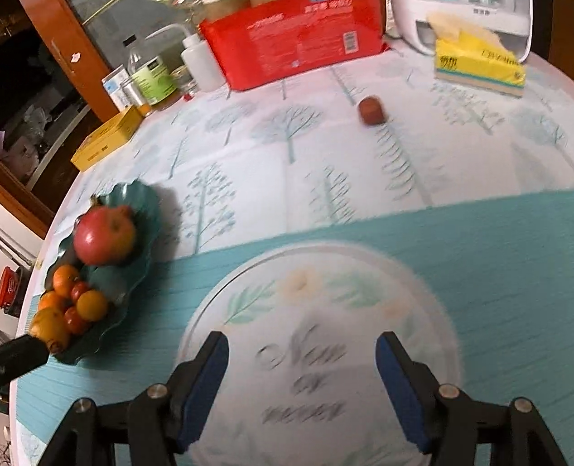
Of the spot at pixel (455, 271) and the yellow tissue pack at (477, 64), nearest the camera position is the spot at pixel (455, 271).
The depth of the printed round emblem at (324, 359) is 6.4 inches.
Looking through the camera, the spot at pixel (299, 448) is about 5.2 inches away.
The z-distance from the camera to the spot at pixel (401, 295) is 6.7 inches.
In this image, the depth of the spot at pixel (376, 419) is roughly 5.1 inches.
